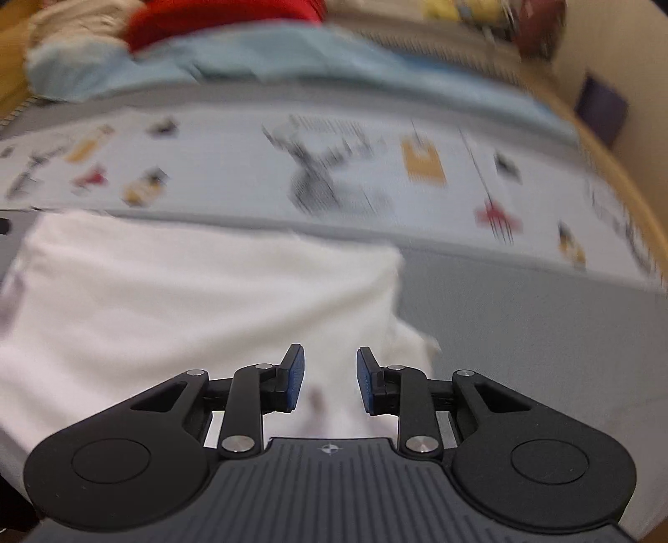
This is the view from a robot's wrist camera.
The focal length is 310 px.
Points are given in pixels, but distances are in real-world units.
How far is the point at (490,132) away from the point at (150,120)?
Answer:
0.692 m
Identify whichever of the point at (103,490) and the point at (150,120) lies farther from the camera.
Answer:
the point at (150,120)
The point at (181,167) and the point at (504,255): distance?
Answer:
0.438 m
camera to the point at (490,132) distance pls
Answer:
0.540 m
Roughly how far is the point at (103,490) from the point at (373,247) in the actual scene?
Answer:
0.300 m
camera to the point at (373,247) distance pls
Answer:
0.314 m
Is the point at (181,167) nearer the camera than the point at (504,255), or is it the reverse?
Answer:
the point at (504,255)
